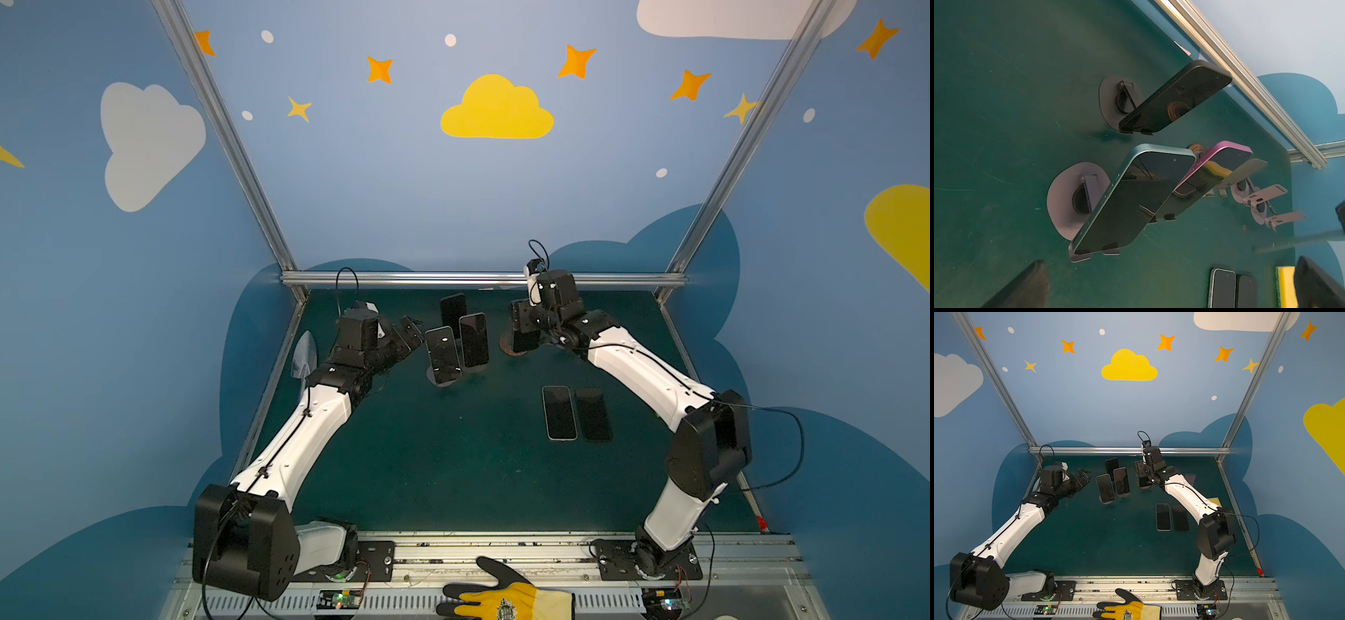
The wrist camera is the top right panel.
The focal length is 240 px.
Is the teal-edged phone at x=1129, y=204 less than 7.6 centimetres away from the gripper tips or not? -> No
